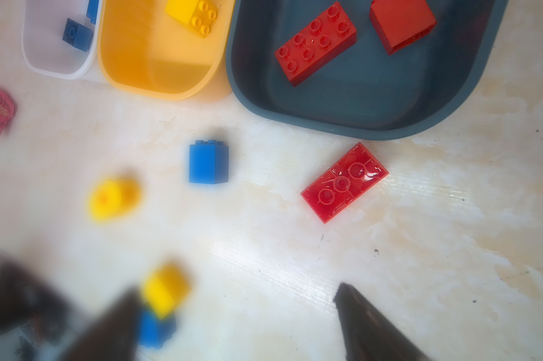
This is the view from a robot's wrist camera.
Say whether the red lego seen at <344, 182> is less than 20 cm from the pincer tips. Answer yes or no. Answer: yes
